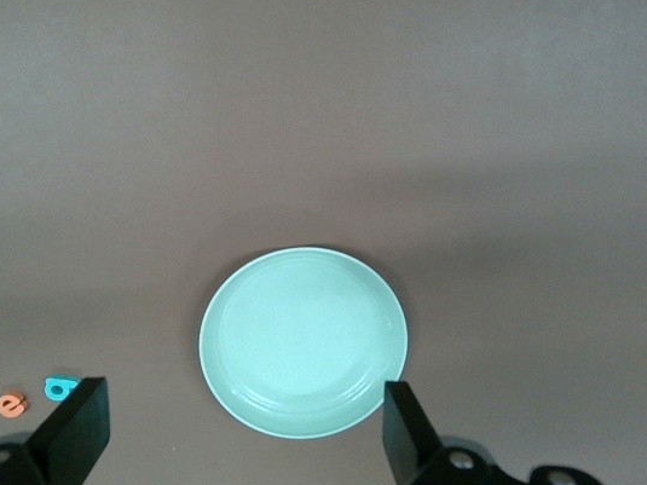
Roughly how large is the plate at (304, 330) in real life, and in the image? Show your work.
Real size ≈ 19.6 cm
Edges: (200, 342), (406, 342)
Size in the image = 406 - 200 = 206 px
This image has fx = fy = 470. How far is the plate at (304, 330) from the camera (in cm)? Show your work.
Depth = focal length * real size / size in the image = 470 * 19.6 / 206 = 44.7 cm
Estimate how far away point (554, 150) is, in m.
0.434
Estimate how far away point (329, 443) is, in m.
0.495
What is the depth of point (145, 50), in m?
0.403
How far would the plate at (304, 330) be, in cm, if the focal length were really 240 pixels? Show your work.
Depth = focal length * real size / size in the image = 240 * 19.6 / 206 = 22.8 cm
